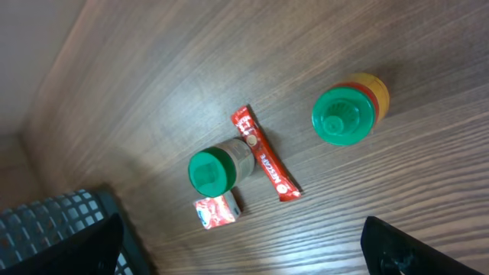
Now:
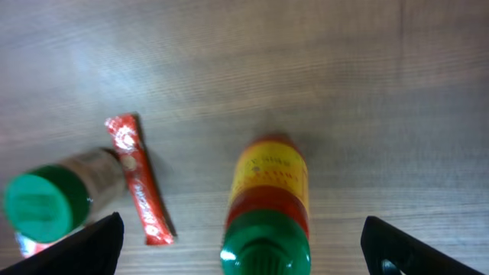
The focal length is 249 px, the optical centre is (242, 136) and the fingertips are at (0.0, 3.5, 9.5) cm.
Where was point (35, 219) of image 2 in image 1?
[207, 182]
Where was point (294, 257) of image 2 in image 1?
[360, 105]
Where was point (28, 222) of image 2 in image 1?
[204, 185]
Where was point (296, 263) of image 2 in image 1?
[361, 109]
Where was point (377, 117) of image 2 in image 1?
[447, 19]
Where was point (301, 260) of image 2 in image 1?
[365, 106]
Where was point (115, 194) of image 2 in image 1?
[248, 170]
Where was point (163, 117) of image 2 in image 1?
[266, 99]
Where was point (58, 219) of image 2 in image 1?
[219, 178]
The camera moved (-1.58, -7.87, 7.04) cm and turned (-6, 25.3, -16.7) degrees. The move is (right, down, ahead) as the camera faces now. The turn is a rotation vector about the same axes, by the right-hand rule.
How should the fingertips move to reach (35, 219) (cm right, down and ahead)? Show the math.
Match in image 1: (207, 182)
Lens distortion: small
Corrected for the turn = (207, 182) rotated by (6, -25.3, 16.7) degrees = (70, 129)
Shift in y = 129 - 219 = -90 px
Pixels from centre = 129 - 136 = -7 px
Depth = (focal length · move down - pixels from centre · move ahead) / shift = (249 · (-7.87) - (-7) · 7.04) / (-90) = (-1959.63 - (-49.28)) / (-90) = -1910.35 / (-90) = 21.2 cm
Right of the camera ≈ -17.9 cm
Down from the camera ≈ 7.2 cm
Offset = (right, down, depth) - fingertips = (-17.9, 7.2, 21.2) - (0.0, 3.5, 9.5) = (-17.9, 3.7, 11.7) cm
Between the fingers? no
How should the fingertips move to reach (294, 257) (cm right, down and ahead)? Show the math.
Match in image 1: (360, 105)
Lens distortion: small
Corrected for the turn = (360, 105) rotated by (6, -25.3, 16.7) degrees = (251, 100)
Shift in y = 100 - 257 = -157 px
Pixels from centre = 100 - 136 = -36 px
Depth = (focal length · move down - pixels from centre · move ahead) / shift = (249 · (-7.87) - (-36) · 7.04) / (-157) = (-1959.63 - (-253.44)) / (-157) = -1706.19 / (-157) = 10.9 cm
Right of the camera = (x - centre x) · depth / focal length = (294 - 242) · 10.9 / 249 = 2.3 cm
Down from the camera = (y - centre y) · depth / focal length = (257 - 136) · 10.9 / 249 = 5.3 cm
Offset = (right, down, depth) - fingertips = (2.3, 5.3, 10.9) - (0.0, 3.5, 9.5) = (2.3, 1.8, 1.4) cm
Between the fingers? no
